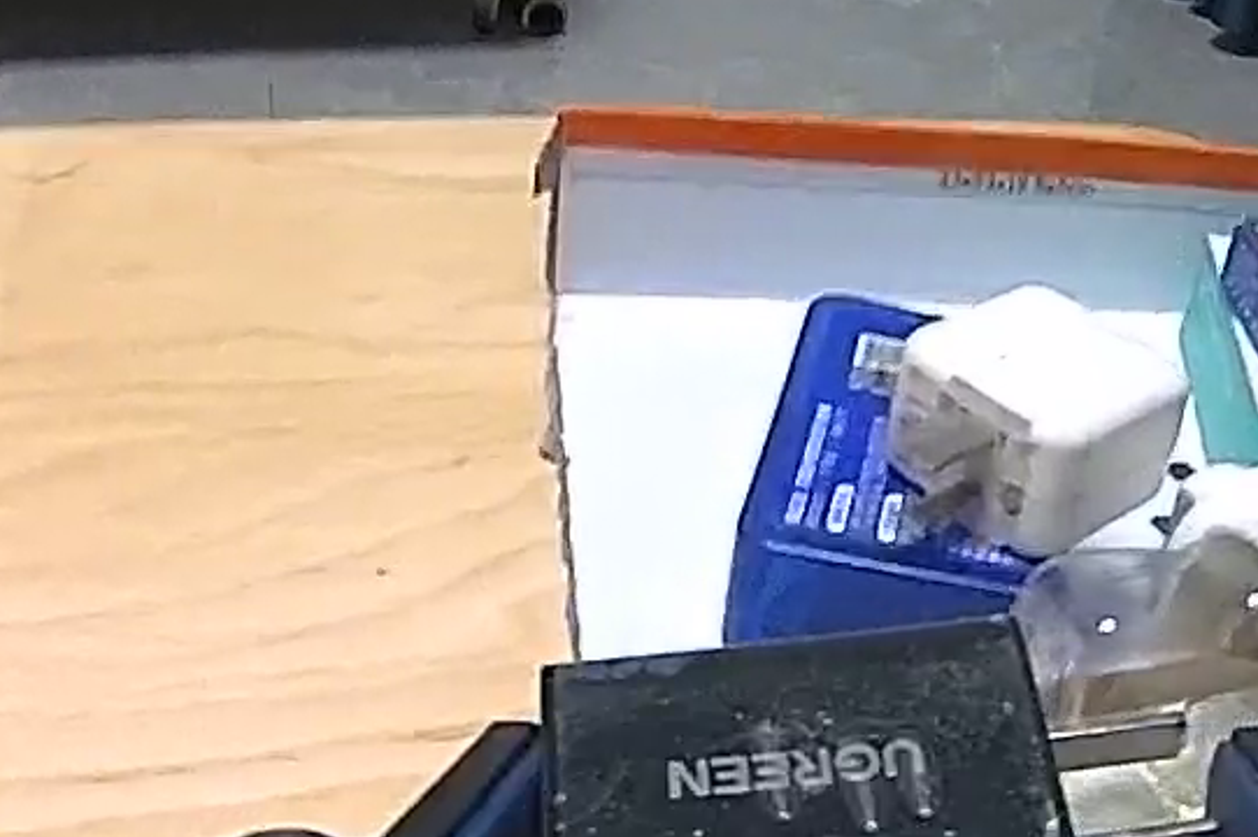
Input: If the arm carries something sideways from the black charger to the white plug, which direction does it move across the picture, right or left?
A. right B. left
Output: A
Input: Which side of the white plug would I tap, left or right as seen in the image, to move it closer to the black charger?
A. left B. right
Output: B
Input: Zoomed in at the top of this image and scrolling down, which of the white plug or the black charger comes into view first?
A. the black charger B. the white plug
Output: B
Input: A helper must lay a rope straight from the camera to one object. Which requires the longest rope, the white plug or the black charger?
A. the black charger B. the white plug
Output: B
Input: For the black charger and the white plug to be equally far from the camera by moving only the black charger, should the black charger go away from the camera or toward the camera?
A. toward the camera B. away from the camera
Output: B
